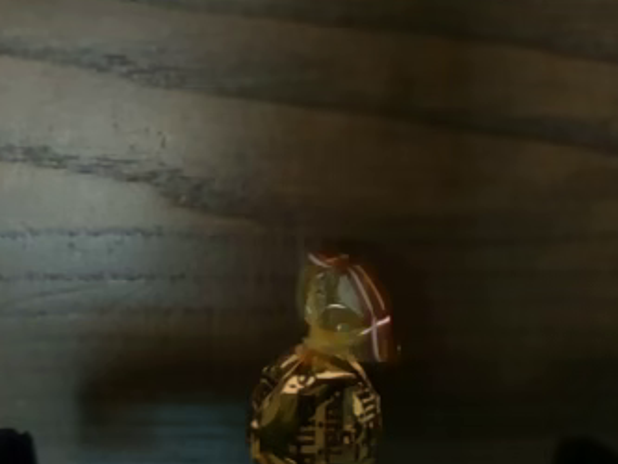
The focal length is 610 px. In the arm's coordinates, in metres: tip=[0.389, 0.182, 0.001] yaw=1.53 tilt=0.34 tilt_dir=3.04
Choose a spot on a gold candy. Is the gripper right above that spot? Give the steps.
Gold candy: pixel (320, 411)
Spot straight below the gripper: (302, 434)
Error right in the image ≈ 0.003 m
Error up in the image ≈ 0.004 m
Image right, in the arm's axes = (cos(yaw), sin(yaw)) = (cos(1.53), sin(1.53)) = (0.041, 0.999)
Image up, in the arm's axes = (-sin(yaw), cos(yaw)) = (-0.999, 0.041)
Move = error right · image right + error up · image up = 0.003 · (0.041, 0.999) + 0.004 · (-0.999, 0.041) = (-0.004, 0.003) m
New position = tip + move = (0.389, 0.182) + (-0.004, 0.003) = (0.385, 0.185) m
Length of the move = √((-0.004)² + 0.003²) = 0.005 m
Lined up (within 0.02 m)? 0.005 < 0.02, so yes
